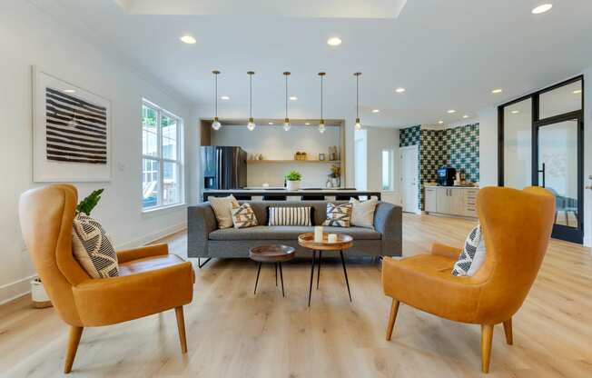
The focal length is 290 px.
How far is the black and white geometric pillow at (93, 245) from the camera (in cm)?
157.0
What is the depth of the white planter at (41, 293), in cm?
226.6
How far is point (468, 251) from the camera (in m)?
1.643
